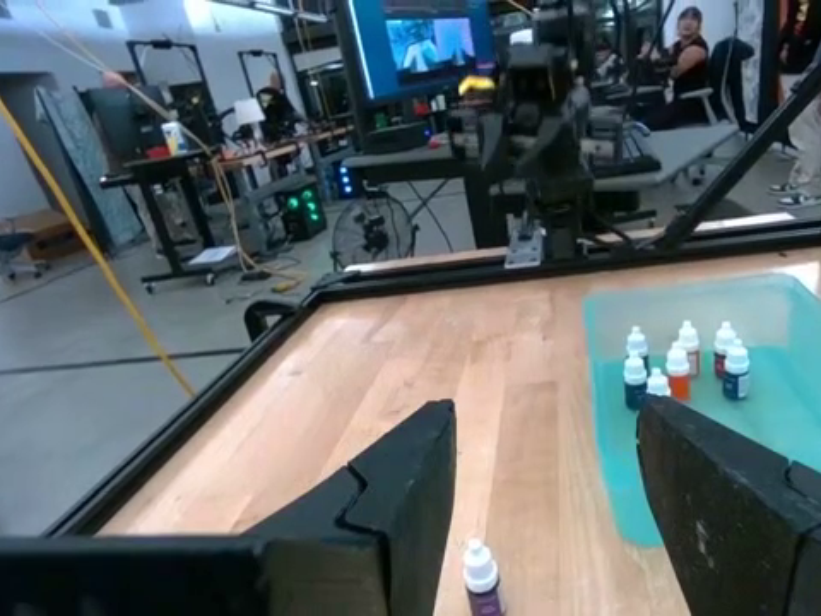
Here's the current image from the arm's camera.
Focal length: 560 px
The left-right offset of the purple-topped bottle at pixel column 481, row 579 with respect to the end effector is 1.5 cm left.
